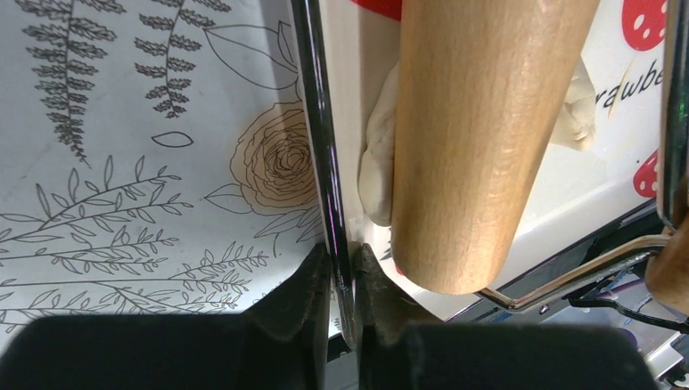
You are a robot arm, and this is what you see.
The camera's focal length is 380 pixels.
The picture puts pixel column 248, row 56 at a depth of 0.093 m.
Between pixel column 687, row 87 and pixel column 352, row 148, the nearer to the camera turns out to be pixel column 687, row 87.
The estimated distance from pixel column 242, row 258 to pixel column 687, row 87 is 0.127 m.
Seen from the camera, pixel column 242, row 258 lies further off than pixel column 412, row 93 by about 0.035 m.
